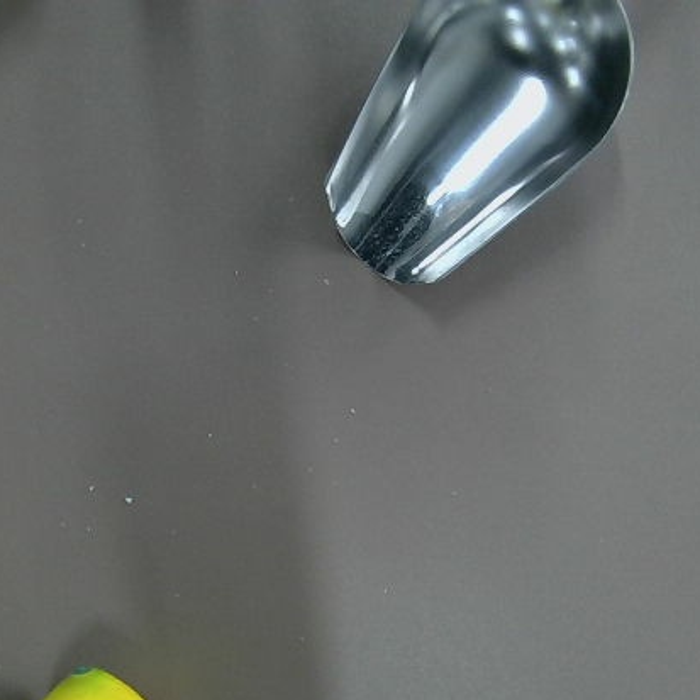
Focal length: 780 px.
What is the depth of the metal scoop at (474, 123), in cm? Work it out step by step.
True span ≈ 9.1 cm
Edges: (383, 67), (563, 177)
Apparent span = √((563 − 383)² + (177 − 67)²) = 211 px
Distance = focal length × true span / apparent span = 780 × 9.1 / 211 = 33.6 cm
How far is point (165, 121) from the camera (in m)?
0.383
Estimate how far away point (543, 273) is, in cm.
36.5
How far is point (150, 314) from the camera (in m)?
0.383
